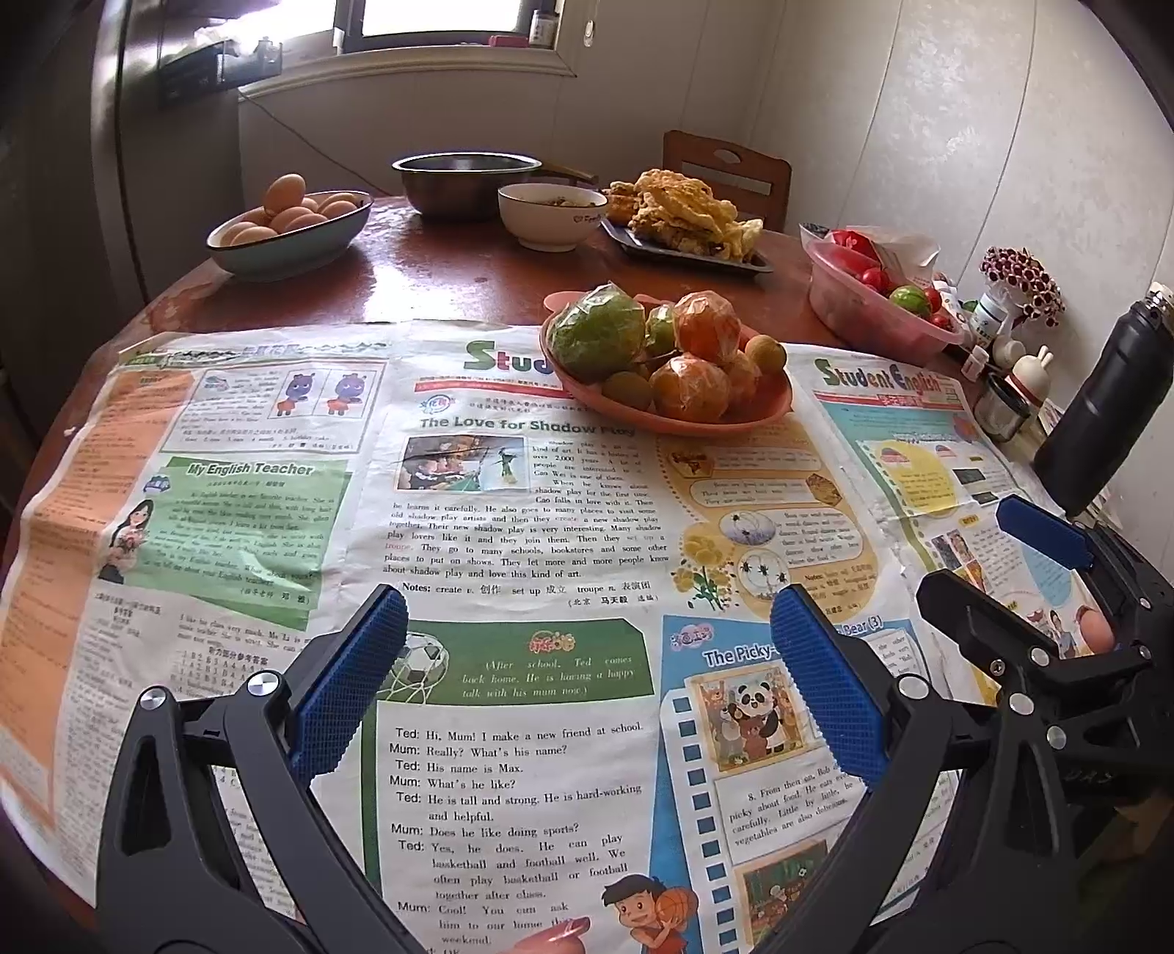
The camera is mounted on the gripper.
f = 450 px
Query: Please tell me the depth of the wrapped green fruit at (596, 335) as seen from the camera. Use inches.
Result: 8.5 inches
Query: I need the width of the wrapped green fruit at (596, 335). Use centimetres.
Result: 5.2 centimetres
